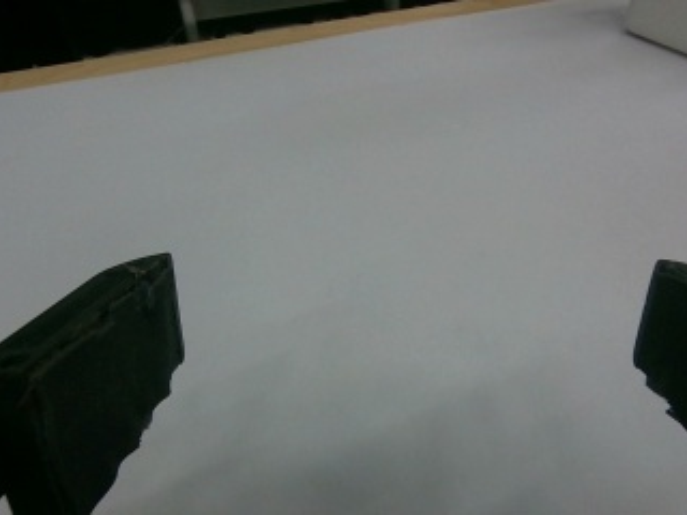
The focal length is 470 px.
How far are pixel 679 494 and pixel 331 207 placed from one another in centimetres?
18.0

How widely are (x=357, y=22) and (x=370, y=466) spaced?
47.4 centimetres

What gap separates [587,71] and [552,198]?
7.12 inches

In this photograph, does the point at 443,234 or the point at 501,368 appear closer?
the point at 501,368

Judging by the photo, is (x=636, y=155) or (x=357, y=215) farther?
(x=636, y=155)

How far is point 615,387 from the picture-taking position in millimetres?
164

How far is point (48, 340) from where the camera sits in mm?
64

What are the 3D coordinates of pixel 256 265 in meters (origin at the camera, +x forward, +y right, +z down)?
(0.212, -0.039, 0.003)

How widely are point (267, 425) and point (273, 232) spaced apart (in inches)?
3.88

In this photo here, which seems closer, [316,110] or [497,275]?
[497,275]

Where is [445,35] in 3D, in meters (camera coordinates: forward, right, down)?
(0.416, 0.092, -0.201)

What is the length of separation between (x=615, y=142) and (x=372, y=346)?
0.217 m

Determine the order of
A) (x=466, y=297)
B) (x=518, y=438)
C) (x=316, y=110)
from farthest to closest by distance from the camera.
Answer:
1. (x=316, y=110)
2. (x=466, y=297)
3. (x=518, y=438)

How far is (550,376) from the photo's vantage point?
16.8 cm

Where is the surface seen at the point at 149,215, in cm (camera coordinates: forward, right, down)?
(23.9, -9.8, -2.1)

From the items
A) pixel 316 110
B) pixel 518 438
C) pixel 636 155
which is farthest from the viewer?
pixel 316 110

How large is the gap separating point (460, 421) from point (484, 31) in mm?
387

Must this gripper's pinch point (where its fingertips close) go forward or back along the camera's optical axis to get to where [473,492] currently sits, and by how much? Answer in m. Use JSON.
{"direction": "forward", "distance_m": 0.027}

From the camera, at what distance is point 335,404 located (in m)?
0.163

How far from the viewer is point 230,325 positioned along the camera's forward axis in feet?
0.617

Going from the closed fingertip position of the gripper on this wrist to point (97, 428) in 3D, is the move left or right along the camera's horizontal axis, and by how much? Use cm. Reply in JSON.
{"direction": "left", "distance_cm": 5.1}

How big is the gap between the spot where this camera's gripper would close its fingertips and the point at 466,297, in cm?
9.2

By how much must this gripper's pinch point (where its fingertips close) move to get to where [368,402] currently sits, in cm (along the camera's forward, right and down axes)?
(5.0, -0.6, 4.3)

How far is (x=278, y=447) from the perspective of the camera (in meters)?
0.152

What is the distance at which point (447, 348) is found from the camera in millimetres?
178

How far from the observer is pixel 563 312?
0.618ft

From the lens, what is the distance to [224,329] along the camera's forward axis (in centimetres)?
18.7
